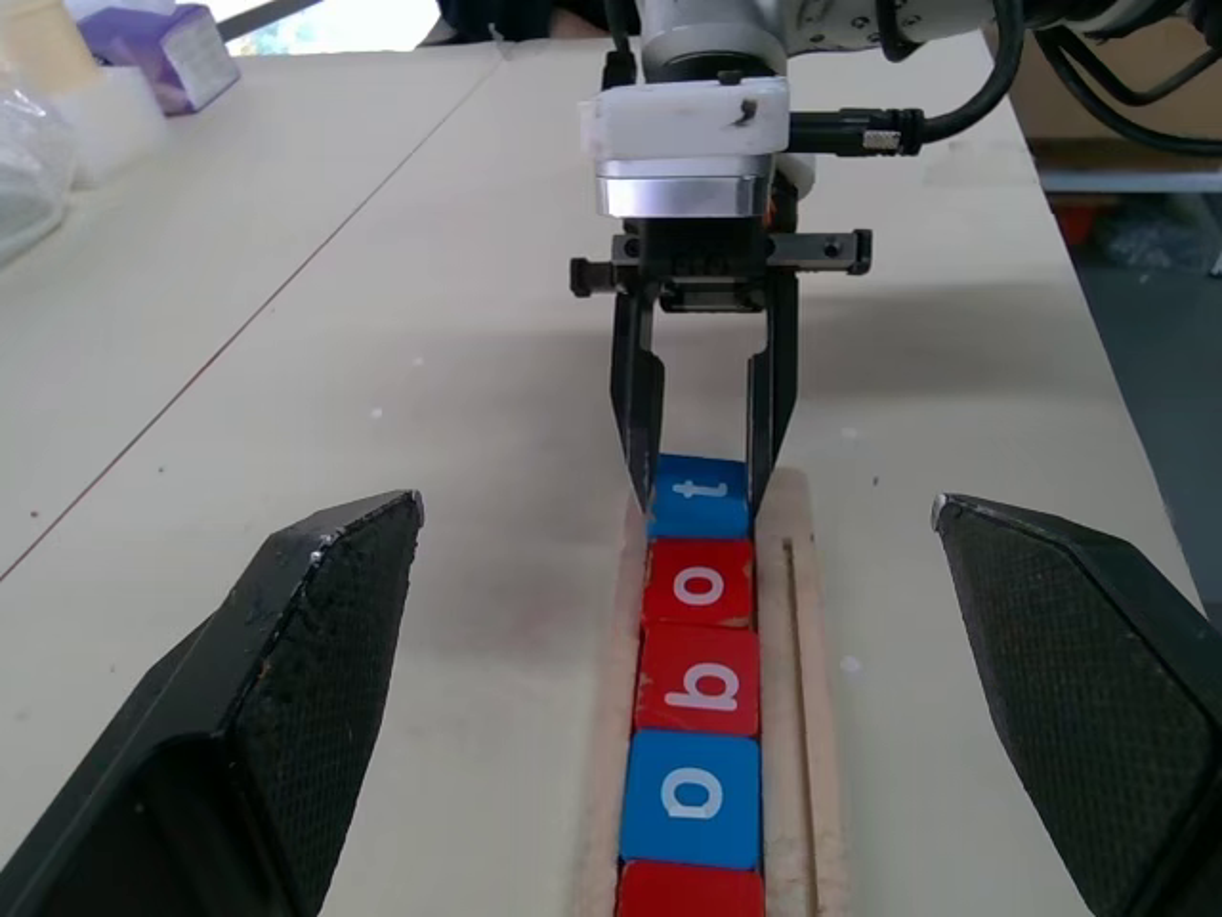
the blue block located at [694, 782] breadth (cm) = 3
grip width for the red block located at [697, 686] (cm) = 3
